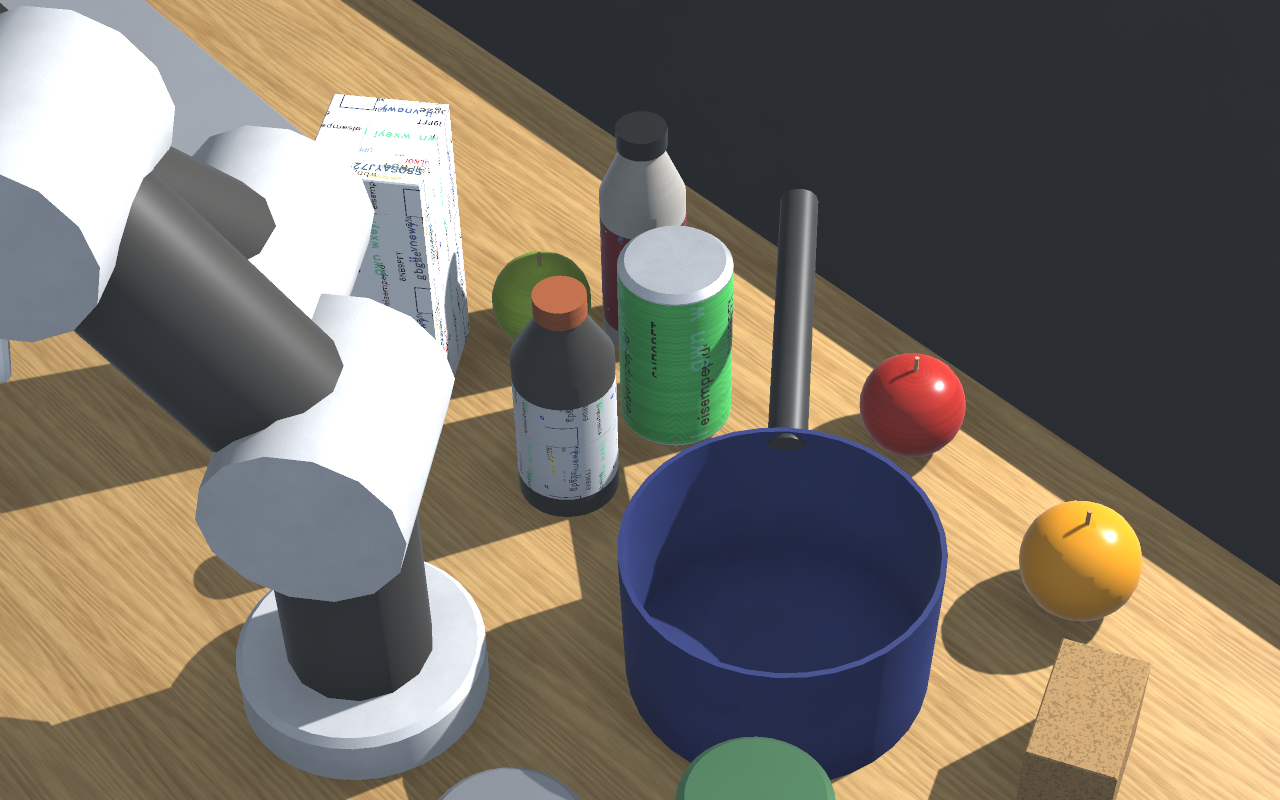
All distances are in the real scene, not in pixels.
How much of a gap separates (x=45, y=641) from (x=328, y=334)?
298 mm

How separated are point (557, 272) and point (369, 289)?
0.13 meters

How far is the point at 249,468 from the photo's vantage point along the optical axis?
1.05 metres

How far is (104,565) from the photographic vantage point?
4.287ft

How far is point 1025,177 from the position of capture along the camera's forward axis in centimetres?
159.1

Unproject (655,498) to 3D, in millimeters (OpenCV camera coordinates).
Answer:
(8, 53, 1230)

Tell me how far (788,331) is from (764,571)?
0.14m

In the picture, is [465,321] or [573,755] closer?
[573,755]

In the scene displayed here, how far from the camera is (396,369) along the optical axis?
43.10 inches

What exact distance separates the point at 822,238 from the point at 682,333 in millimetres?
537

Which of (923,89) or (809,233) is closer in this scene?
(809,233)

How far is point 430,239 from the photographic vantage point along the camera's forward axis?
1303mm

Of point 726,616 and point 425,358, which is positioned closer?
point 425,358

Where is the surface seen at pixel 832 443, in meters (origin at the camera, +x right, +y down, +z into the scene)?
(0.104, 0.023, 1.239)

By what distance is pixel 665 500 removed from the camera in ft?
4.07

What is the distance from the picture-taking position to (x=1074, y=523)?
48.72 inches

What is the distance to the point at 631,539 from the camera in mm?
1215
